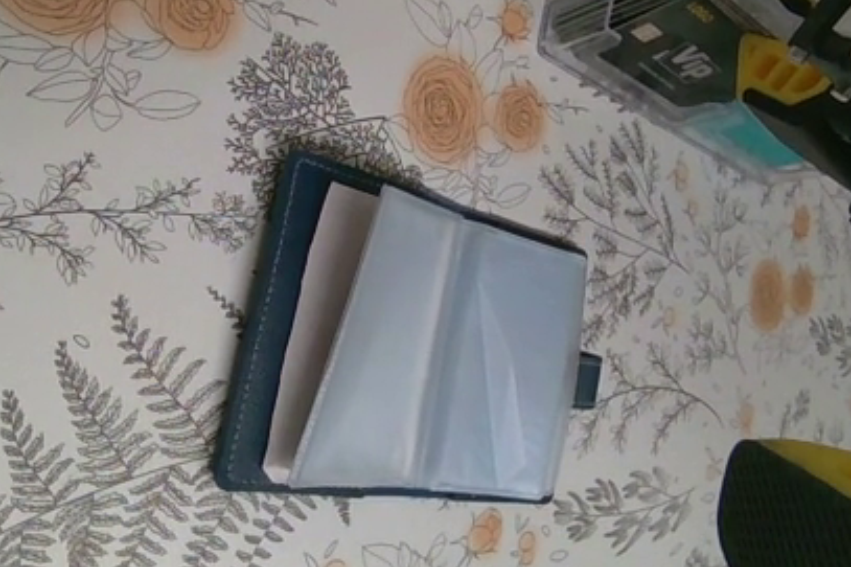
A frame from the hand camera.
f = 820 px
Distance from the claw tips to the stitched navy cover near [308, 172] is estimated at 166 mm.
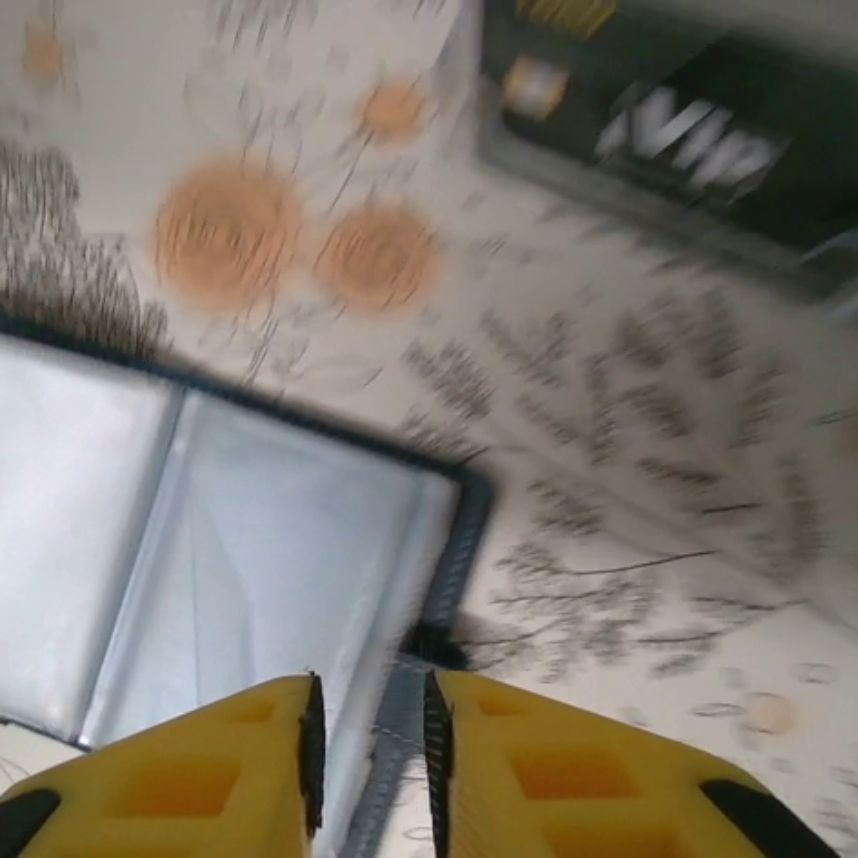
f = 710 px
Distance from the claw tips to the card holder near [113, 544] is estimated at 107 mm.
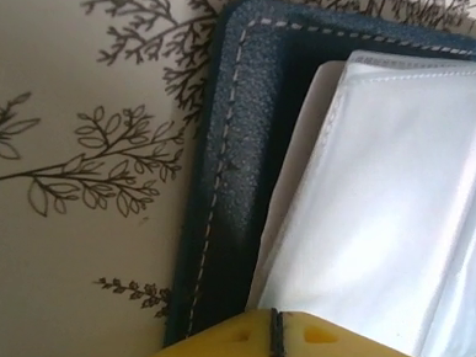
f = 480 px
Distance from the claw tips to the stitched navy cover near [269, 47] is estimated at 56 mm.
